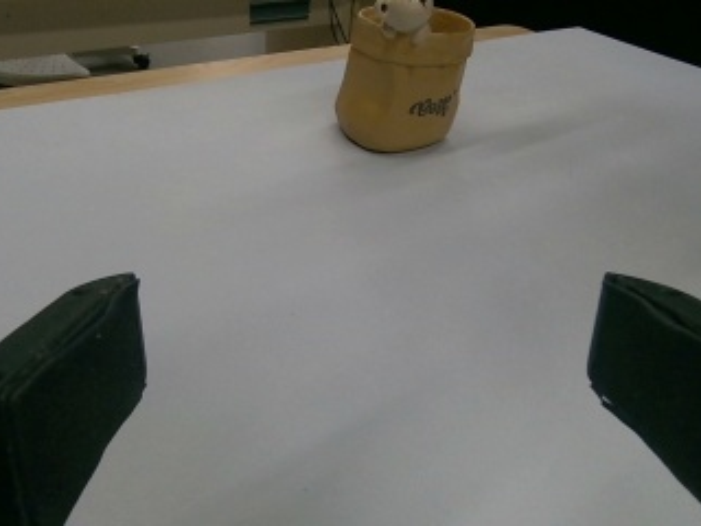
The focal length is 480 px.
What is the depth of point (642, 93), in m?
0.45
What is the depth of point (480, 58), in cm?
50.1
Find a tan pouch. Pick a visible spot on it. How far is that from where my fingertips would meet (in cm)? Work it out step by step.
Where the fingertips would meet: at (354, 294), depth ≈ 11.4 cm
Tan pouch: at (401, 82), depth ≈ 29.2 cm
Ahead = object depth - fingertip depth = 29.2 - 11.4 = 17.8 cm
Right of the fingertips ≈ 4.5 cm
Down from the fingertips ≈ -11.9 cm
Straight-line distance = √(ahead² + right² + down²) = √(17.8² + 4.5² + (-11.9)²) = 21.9 cm
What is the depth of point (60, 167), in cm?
28.5
